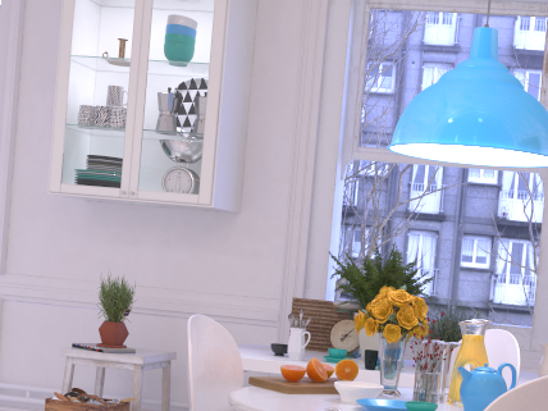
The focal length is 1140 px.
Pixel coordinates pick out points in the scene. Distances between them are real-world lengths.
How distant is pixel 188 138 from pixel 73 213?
0.92 metres

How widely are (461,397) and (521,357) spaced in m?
2.12

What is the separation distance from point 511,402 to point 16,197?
423 centimetres

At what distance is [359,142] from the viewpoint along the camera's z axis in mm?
5695

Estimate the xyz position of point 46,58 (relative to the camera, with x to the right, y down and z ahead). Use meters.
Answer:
(-1.14, -0.73, 6.05)

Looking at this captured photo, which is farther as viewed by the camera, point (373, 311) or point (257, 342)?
point (257, 342)

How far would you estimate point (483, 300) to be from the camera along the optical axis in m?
8.61

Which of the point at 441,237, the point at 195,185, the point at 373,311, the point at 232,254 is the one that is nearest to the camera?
the point at 373,311

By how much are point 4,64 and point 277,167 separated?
62.0 inches

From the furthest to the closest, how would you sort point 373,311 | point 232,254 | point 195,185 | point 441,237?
point 441,237, point 232,254, point 195,185, point 373,311

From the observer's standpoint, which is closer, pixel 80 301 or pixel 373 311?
pixel 373 311

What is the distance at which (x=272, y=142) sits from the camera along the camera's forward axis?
18.6 ft

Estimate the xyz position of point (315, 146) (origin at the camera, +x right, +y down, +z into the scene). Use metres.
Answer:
(0.21, -0.29, 5.61)

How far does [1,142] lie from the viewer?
6065 millimetres

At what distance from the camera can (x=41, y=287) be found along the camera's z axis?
595cm

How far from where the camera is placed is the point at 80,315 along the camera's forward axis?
590 centimetres

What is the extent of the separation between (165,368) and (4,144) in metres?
1.48

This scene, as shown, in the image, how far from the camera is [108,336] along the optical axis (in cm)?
529

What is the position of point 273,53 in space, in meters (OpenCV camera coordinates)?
(0.00, -0.74, 5.70)

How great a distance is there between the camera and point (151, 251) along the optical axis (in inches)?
229

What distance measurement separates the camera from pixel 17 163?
238 inches

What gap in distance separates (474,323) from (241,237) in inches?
95.8

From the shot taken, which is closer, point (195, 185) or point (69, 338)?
point (195, 185)
